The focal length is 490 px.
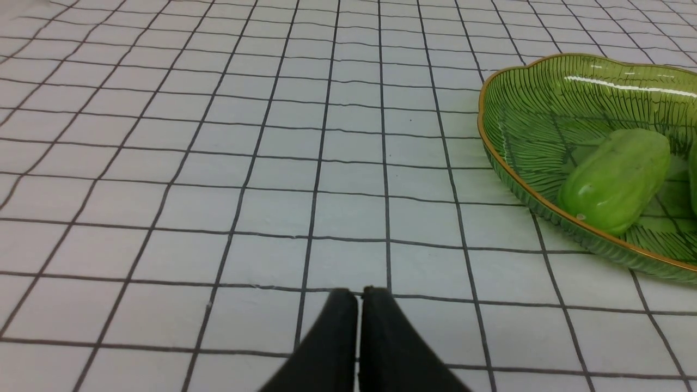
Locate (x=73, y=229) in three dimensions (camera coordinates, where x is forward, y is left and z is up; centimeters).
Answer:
(28.3, 15.9, -1.6)

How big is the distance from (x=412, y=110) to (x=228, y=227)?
19.0 centimetres

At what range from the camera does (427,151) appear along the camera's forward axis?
1.197 feet

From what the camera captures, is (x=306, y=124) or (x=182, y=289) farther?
(x=306, y=124)

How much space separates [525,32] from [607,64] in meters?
0.16

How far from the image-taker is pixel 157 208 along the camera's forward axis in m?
0.30

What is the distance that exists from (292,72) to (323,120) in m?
0.08

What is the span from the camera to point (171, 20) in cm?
49.3

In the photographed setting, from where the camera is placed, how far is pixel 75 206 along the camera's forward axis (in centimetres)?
29.7

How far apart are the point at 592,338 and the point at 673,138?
21.7 centimetres

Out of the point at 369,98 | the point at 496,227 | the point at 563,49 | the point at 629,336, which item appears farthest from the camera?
the point at 563,49

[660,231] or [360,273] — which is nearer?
[360,273]

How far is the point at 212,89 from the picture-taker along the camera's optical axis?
40.6cm

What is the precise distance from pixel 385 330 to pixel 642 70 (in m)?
0.41

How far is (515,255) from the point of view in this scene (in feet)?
0.97

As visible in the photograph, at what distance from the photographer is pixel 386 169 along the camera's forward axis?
34.5 cm

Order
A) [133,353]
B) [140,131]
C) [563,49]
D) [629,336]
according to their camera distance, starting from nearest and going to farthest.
[133,353]
[629,336]
[140,131]
[563,49]

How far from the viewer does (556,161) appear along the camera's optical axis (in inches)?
14.18

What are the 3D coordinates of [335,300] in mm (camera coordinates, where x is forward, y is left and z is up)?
(109, 3, -22)

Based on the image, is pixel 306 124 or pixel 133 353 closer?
pixel 133 353

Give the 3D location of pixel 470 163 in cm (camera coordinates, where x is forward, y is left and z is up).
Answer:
(35.7, -8.7, 2.8)

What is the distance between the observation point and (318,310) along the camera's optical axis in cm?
25.5

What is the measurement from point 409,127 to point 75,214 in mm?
238
